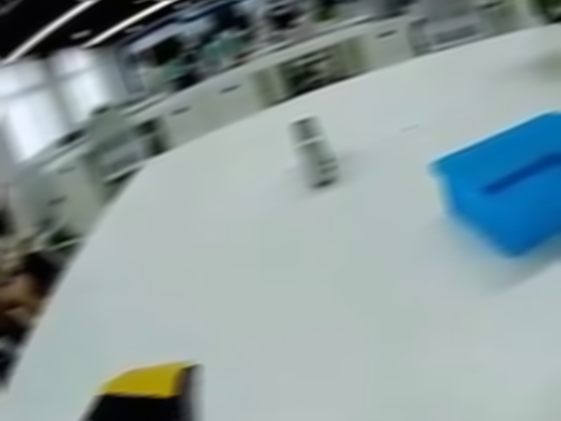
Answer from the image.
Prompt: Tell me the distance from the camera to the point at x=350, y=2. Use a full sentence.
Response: Measured from the camera, the point at x=350, y=2 is 449 centimetres away.

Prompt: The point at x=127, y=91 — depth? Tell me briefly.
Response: The point at x=127, y=91 is at a depth of 562 centimetres.

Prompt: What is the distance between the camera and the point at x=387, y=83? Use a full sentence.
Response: In camera coordinates, the point at x=387, y=83 has a depth of 89 centimetres.

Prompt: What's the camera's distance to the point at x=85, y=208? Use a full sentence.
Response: The distance from the camera to the point at x=85, y=208 comes out to 285 centimetres.

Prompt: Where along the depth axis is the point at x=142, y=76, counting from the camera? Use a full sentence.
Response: Measured from the camera, the point at x=142, y=76 is 514 centimetres away.

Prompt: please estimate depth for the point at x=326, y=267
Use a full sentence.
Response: In this image, the depth of the point at x=326, y=267 is roughly 37 centimetres.

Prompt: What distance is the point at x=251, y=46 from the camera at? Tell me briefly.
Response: The depth at the point at x=251, y=46 is 486 centimetres.

